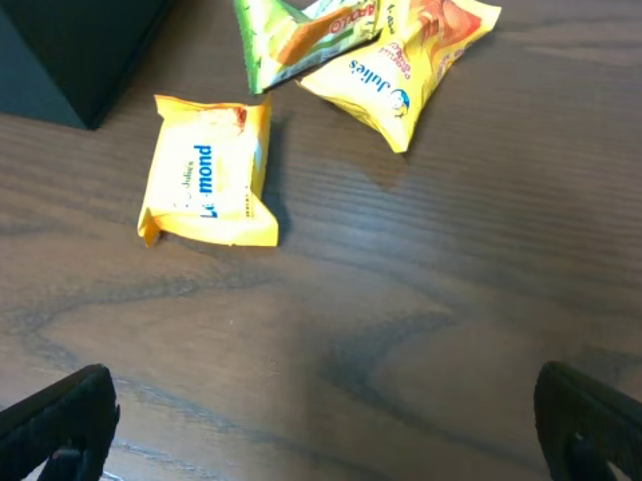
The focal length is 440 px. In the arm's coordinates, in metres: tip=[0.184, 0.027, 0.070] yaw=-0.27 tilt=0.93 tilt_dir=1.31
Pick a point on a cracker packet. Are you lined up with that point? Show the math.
Cracker packet: at (293, 38)
Spot straight below the gripper: (319, 430)
Error right in the image ≈ -0.015 m
Error up in the image ≈ 0.187 m
Image right, in the arm's axes = (cos(yaw), sin(yaw)) = (cos(-0.27), sin(-0.27)) = (0.964, -0.267)
Image up, in the arm's axes = (-sin(yaw), cos(yaw)) = (0.267, 0.964)
Move = error right × image right + error up × image up = -0.015 × (0.964, -0.267) + 0.187 × (0.267, 0.964) = (0.035, 0.184) m
Target = tip + move = (0.184, 0.027) + (0.035, 0.184) = (0.219, 0.211) m
Distance to move = √(0.035² + 0.184²) = 0.187 m
Lined up (within 0.02 m)? 0.187 ≥ 0.02, so no
